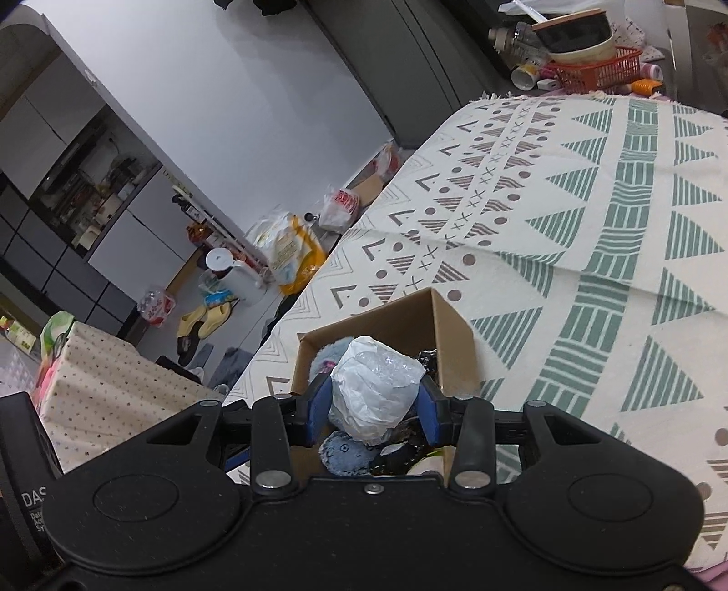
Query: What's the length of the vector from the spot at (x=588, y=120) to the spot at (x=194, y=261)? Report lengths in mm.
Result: approx 2337mm
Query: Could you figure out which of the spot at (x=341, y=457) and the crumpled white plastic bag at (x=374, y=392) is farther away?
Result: The spot at (x=341, y=457).
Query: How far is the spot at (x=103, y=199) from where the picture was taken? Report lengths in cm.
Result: 175.3cm or so.
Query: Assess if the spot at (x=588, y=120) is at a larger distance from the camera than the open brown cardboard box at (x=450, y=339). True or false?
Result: True
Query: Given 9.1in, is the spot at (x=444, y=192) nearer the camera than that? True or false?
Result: False
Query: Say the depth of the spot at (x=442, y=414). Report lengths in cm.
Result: Its depth is about 9.7cm.
